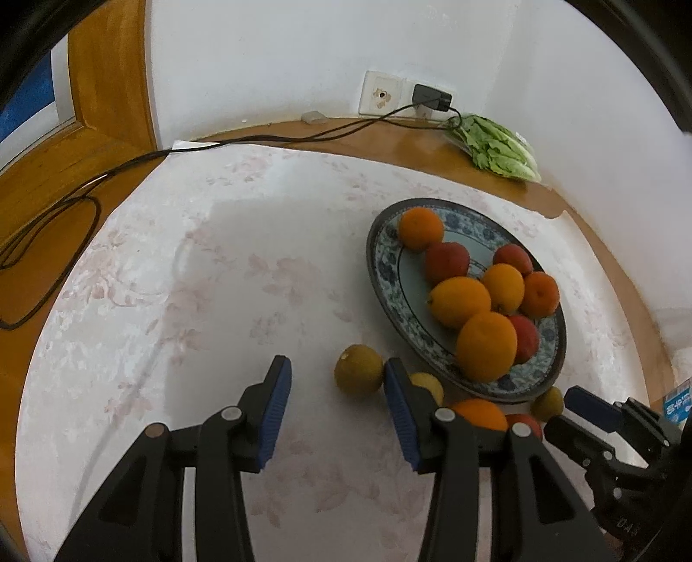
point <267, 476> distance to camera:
3.8 in
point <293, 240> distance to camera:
7.1 in
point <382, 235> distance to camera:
7.0 in
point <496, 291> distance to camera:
5.9 in
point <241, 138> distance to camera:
10.7 in
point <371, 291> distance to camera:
6.5 in
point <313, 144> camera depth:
11.7 in
